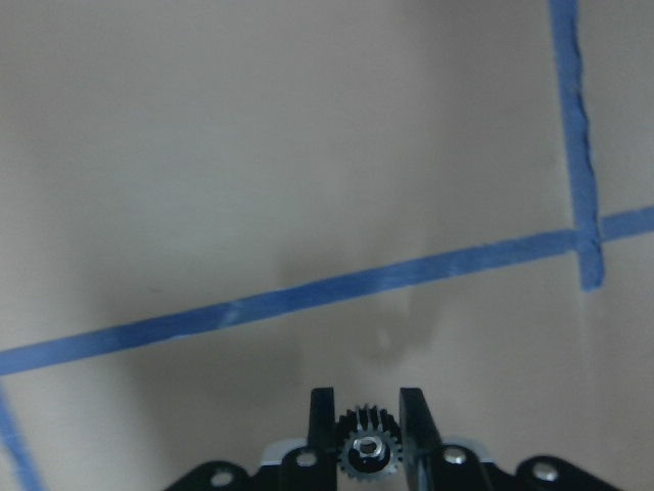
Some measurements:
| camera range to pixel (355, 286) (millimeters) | 183 |
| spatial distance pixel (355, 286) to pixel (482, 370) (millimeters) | 64 |
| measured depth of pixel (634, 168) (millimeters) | 176 |
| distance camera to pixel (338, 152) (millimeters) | 172 |
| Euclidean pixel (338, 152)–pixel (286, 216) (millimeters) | 30 |
